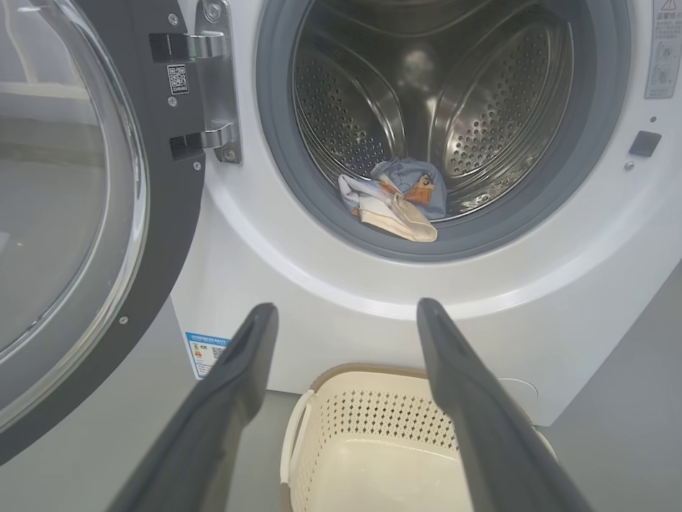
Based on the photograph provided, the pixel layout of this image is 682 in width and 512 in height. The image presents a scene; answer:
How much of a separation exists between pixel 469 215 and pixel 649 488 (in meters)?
0.483

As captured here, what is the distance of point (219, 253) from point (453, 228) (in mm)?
273

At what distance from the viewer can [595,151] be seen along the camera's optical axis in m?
0.304

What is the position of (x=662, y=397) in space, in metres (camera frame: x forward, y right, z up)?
(0.599, 0.584, -0.259)

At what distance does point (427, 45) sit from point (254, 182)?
1.247 feet

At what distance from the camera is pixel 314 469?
18.57 inches

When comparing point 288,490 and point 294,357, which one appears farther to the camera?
point 294,357

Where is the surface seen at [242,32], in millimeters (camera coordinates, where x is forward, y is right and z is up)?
(286, -82, 186)

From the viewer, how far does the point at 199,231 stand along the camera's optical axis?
39.5 cm

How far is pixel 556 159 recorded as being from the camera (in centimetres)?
32.9

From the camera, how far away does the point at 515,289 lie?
401 mm

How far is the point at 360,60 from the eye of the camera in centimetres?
56.5

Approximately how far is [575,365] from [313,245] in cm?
37.3

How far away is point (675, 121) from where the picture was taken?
0.918 ft

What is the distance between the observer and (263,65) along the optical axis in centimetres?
29.9

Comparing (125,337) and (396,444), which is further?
(396,444)

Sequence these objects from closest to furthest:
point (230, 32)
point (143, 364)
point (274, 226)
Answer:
point (230, 32) < point (274, 226) < point (143, 364)

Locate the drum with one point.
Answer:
(508, 89)
